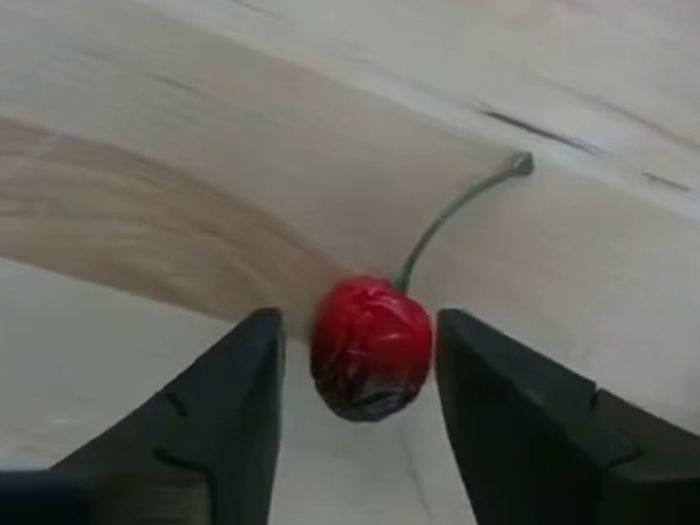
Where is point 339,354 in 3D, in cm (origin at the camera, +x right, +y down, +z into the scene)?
(-0.2, 1.5, 10.2)

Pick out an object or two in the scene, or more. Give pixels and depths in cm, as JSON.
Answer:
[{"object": "red cherry", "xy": [374, 347], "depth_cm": 10.2}]

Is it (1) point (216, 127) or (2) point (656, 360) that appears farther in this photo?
(2) point (656, 360)

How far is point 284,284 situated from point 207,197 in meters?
0.020

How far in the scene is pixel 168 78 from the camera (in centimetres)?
9.5

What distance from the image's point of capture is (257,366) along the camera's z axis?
8.3 cm

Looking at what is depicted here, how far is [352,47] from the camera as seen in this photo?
99 mm

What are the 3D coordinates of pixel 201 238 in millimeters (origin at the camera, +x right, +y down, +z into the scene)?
(-25, -4, 104)

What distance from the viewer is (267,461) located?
3.47 inches

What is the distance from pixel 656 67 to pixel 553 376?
6.3cm

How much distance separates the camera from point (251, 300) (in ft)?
0.357

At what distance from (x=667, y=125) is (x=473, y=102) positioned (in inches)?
1.50

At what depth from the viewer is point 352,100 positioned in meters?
0.102

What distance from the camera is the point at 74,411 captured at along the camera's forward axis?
0.353 feet

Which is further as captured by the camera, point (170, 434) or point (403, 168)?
point (403, 168)

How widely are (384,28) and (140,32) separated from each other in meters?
0.038

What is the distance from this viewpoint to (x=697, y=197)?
0.123m

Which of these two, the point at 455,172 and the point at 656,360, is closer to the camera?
the point at 455,172
